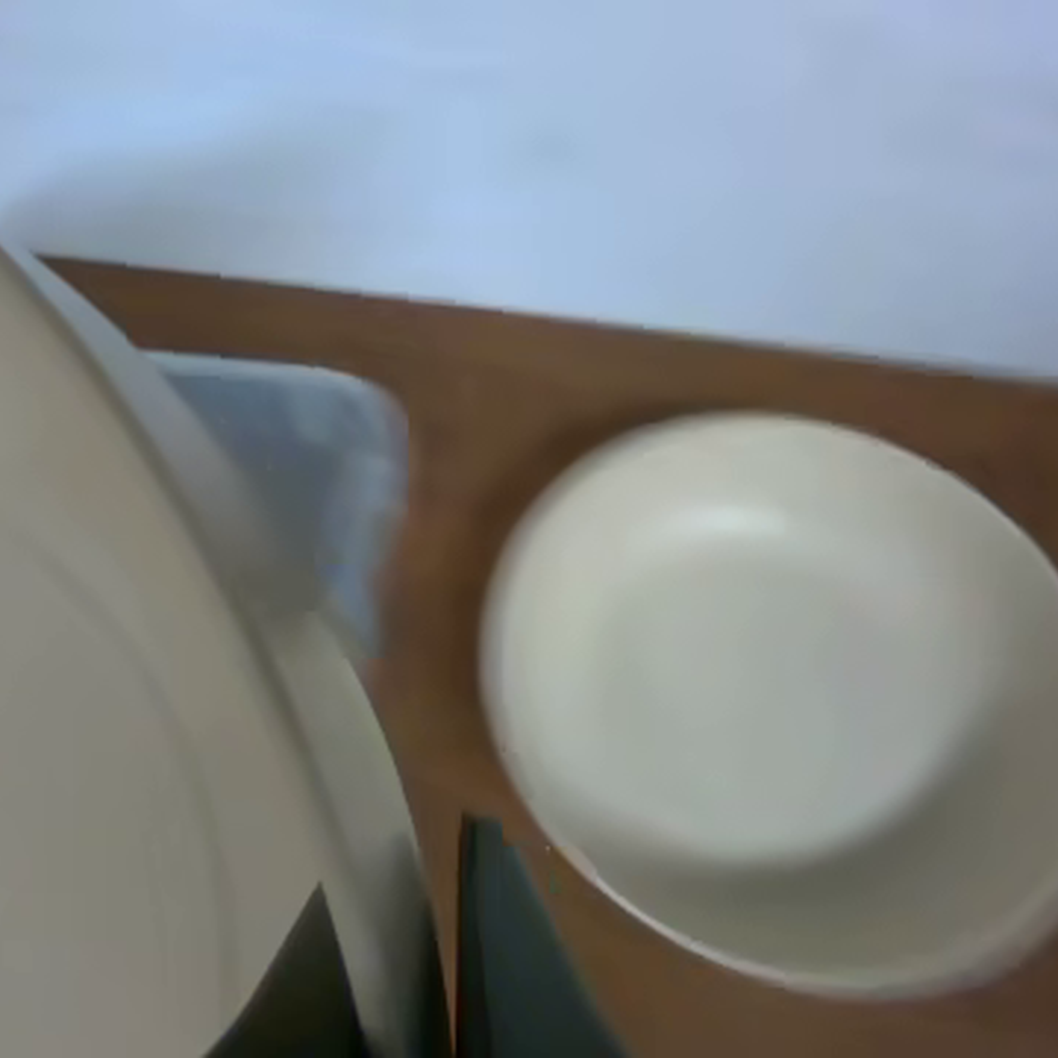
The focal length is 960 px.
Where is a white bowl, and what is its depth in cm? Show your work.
Position in the image: (809, 724)
Endpoints: (688, 944), (927, 465)
Size in the image = sqrt((927 - 688)^2 + (944 - 465)^2) = 535 px
Real size ≈ 20.3 cm
Depth = focal length * real size / size in the image = 960 * 20.3 / 535 = 36.4 cm
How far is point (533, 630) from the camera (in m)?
0.371
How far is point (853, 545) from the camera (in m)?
0.386
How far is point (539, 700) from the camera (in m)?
0.363
